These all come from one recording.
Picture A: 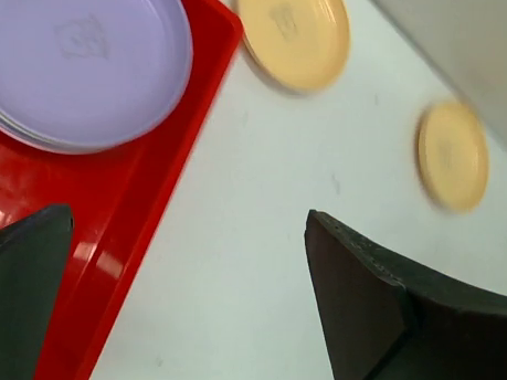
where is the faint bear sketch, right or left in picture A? left
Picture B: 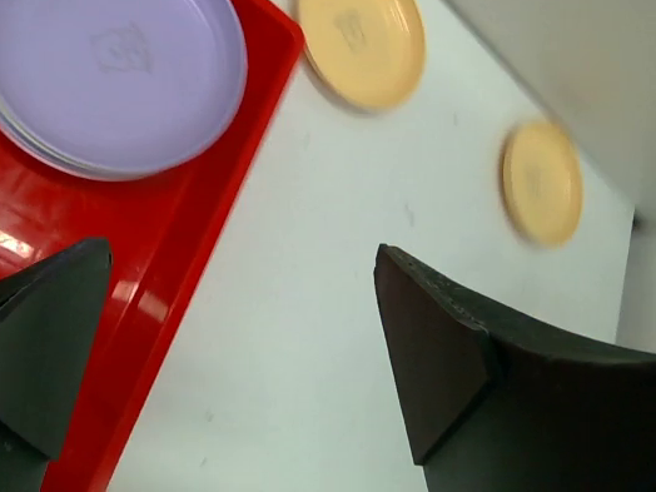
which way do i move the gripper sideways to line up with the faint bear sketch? left
